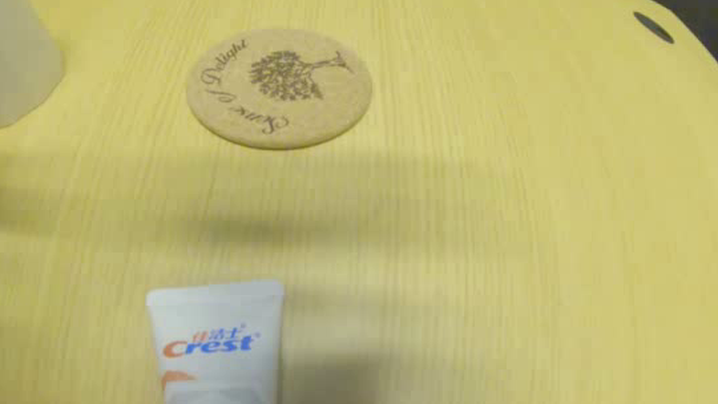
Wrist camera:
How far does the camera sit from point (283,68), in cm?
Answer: 22.0
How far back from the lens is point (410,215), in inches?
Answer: 7.2
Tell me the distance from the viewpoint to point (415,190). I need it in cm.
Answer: 19.0
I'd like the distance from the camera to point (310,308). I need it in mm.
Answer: 156
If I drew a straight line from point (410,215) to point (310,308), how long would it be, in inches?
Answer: 2.4
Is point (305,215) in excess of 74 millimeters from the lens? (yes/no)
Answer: Yes
